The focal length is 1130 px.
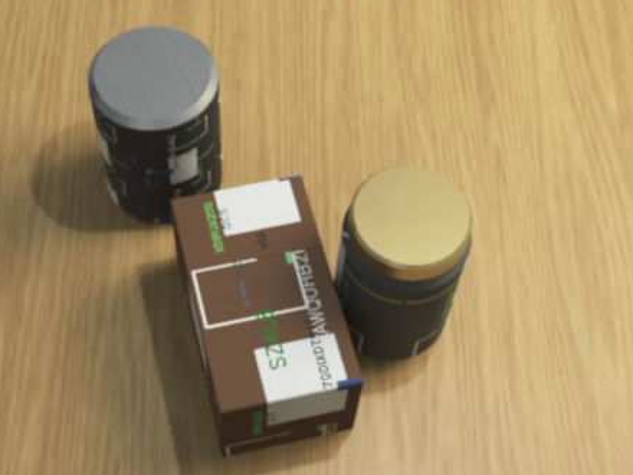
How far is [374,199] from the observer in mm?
597

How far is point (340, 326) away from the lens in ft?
1.99

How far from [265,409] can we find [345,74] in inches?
11.13

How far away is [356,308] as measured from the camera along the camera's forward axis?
2.074ft

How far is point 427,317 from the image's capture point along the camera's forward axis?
62.7cm

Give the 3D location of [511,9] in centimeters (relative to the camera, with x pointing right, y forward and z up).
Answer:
(13.9, 81.9, 16.2)

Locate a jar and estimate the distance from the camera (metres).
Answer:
(402,259), 0.580 metres

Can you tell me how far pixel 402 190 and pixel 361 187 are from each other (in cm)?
2.1

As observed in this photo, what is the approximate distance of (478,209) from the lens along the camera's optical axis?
73.3 centimetres

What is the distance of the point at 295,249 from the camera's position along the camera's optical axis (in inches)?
24.81

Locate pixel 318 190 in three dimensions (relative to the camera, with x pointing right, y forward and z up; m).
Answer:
(0.001, 0.734, 0.030)

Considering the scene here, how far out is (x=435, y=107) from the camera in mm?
772

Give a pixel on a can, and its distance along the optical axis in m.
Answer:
(157, 120), 0.621 m

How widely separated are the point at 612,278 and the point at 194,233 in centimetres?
26.6

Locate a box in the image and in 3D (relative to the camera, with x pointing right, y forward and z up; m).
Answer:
(265, 315), at (-0.028, 0.608, -0.042)

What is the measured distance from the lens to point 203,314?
607 millimetres
